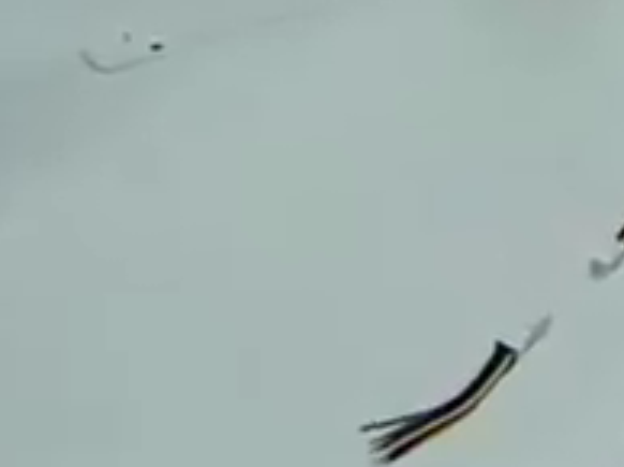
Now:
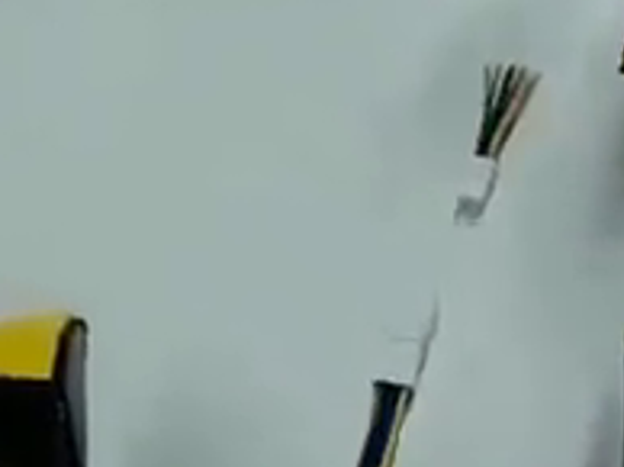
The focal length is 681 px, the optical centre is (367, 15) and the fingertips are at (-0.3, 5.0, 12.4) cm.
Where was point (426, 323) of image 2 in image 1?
[539, 321]
